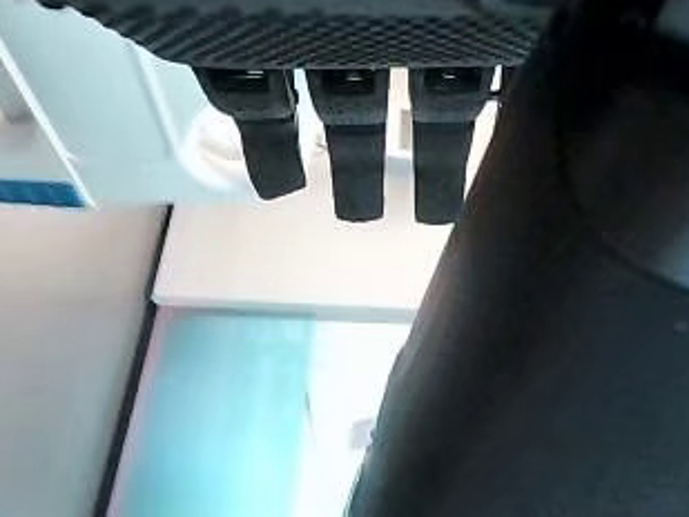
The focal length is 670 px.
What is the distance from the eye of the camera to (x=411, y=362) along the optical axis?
0.07m

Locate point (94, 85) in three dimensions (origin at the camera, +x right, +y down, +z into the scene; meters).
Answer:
(-0.201, -0.141, 0.590)

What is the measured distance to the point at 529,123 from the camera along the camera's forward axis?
0.06m

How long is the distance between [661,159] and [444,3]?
0.077 feet

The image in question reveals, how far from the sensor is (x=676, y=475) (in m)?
0.06

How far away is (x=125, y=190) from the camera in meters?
0.70

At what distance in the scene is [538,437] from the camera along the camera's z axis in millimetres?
61

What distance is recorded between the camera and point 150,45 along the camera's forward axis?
0.08 meters

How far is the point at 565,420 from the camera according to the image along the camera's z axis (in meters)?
0.06

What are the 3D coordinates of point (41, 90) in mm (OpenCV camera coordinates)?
(-245, -137, 595)

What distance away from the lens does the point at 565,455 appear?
60 millimetres

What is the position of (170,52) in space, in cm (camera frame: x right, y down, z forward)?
(-1.9, -2.3, 7.9)

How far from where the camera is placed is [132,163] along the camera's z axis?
0.67 metres
